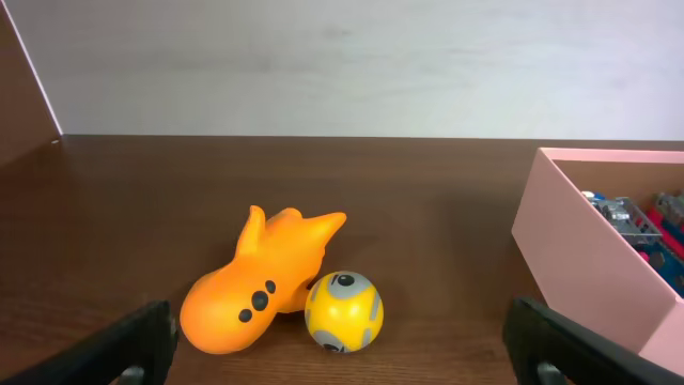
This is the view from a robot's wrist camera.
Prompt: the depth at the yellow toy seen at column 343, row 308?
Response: That's 23.9cm.

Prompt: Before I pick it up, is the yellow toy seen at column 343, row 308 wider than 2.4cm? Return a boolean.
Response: True

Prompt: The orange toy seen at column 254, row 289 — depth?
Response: Estimated at 24.4cm.

